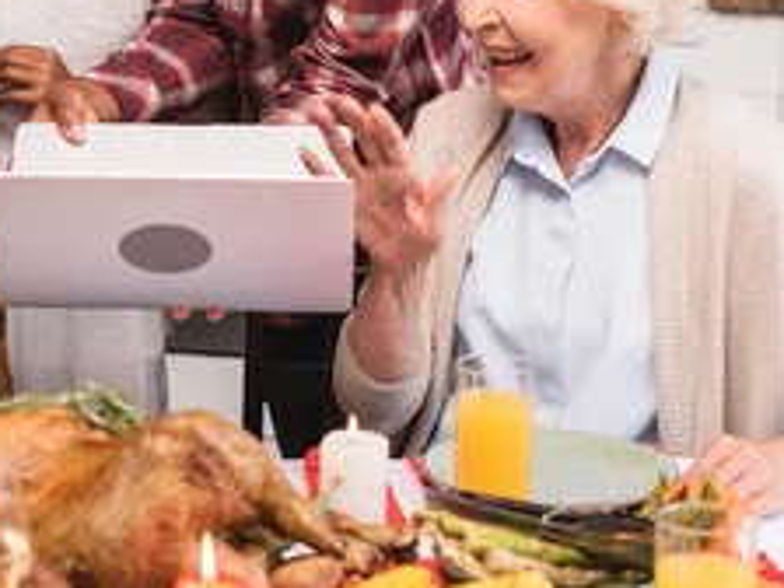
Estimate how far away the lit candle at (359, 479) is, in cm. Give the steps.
Opposite edges: (354, 419), (355, 520)
Physical size ≈ 7.6 cm
Size in the image = √((355 − 354)² + (520 − 419)²) = 101 px
Focal length ≈ 2700 px
Distance = focal length × physical size ÷ size in the image = 2700 × 7.6 ÷ 101 = 203.2 cm
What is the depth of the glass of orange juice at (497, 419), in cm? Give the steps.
Opposite edges: (480, 356), (474, 493)
Physical size ≈ 10.5 cm
Size in the image = √((480 − 474)² + (493 − 356)²) = 137 px
Distance = focal length × physical size ÷ size in the image = 2700 × 10.5 ÷ 137 = 206.9 cm
